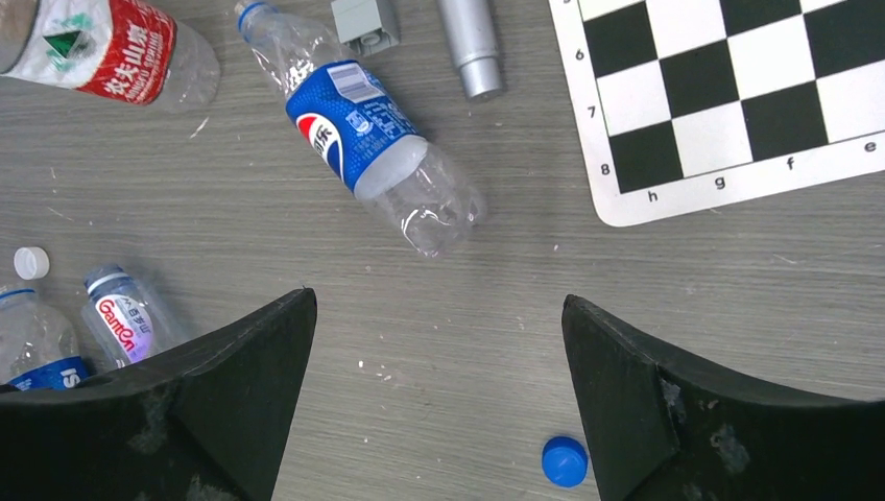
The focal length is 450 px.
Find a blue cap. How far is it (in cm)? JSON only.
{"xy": [564, 456], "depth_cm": 29.8}
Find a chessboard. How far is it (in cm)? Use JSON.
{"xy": [726, 89], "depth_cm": 26.2}
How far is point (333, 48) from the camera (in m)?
0.305
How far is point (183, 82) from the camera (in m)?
0.340
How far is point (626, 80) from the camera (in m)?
0.277
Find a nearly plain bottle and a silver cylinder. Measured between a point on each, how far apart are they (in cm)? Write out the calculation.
Nearly plain bottle: at (413, 188), depth ≈ 26.7 cm
Silver cylinder: at (471, 25), depth ≈ 27.7 cm
Gap in the image plane ≈ 10.8 cm
Depth gap = 27.7 − 26.7 = 1.0 cm
Straight-line distance = √(gap in the image plane² + depth gap²) = √(10.8² + 1.0²) = 10.8 cm
